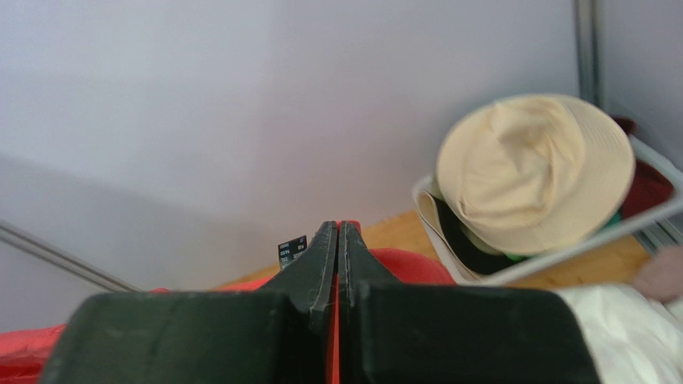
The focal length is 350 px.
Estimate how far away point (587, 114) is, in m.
0.496
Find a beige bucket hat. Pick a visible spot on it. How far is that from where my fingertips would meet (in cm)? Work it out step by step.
Where the fingertips would meet: pixel (335, 230), depth: about 14.9 cm
Beige bucket hat: pixel (537, 160), depth: about 47.6 cm
Forward = object depth - fingertip depth = 47.6 - 14.9 = 32.7 cm
Right of the fingertips: about 27.9 cm
Down from the fingertips: about -5.9 cm
Distance = sqrt(forward^2 + right^2 + down^2) = sqrt(32.7^2 + 27.9^2 + (-5.9)^2) = 43.4 cm
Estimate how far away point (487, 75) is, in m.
0.589
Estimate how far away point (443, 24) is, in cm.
52.7
